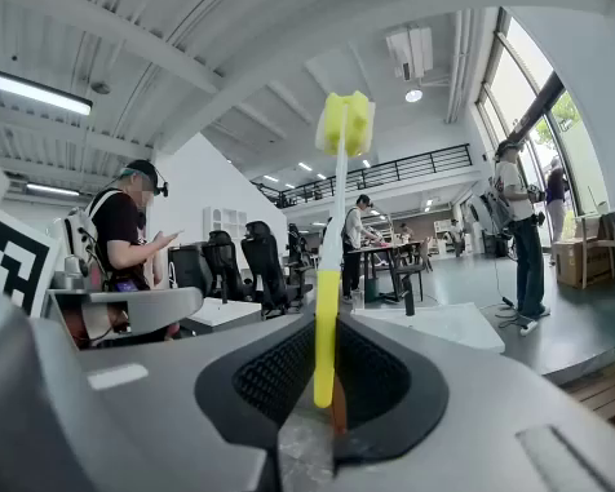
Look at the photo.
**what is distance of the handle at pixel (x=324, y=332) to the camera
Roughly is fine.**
Around 4 inches.

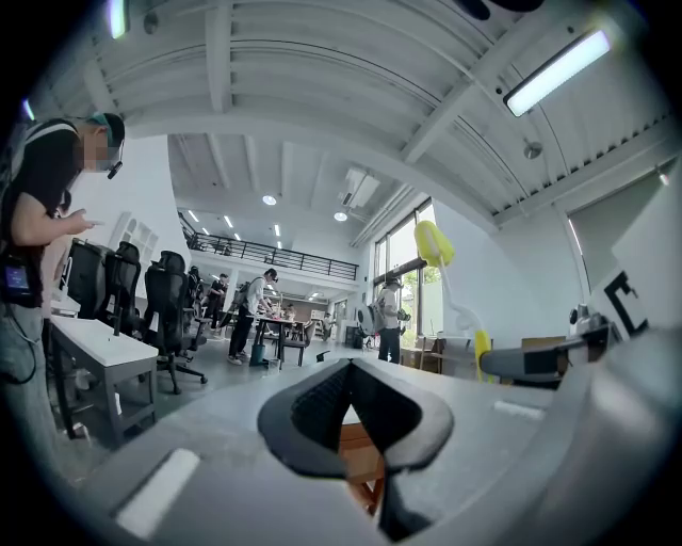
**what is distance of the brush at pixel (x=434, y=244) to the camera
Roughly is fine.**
Around 9 inches.

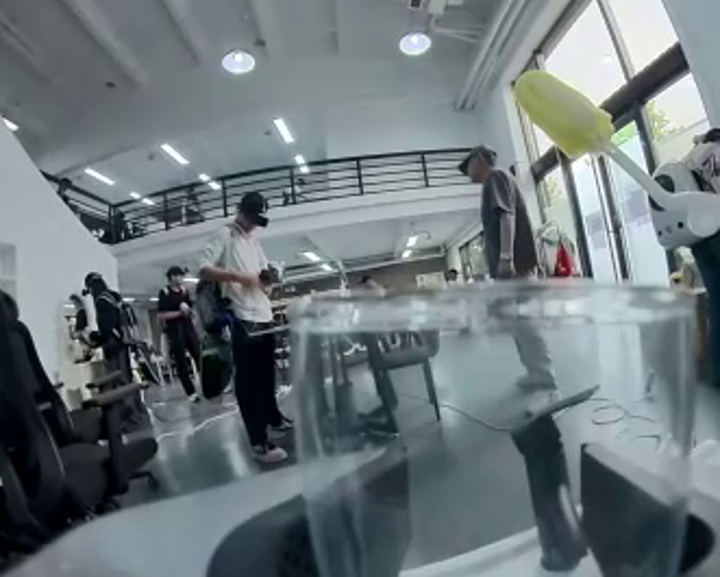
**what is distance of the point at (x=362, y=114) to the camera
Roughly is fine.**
Around 237 inches.

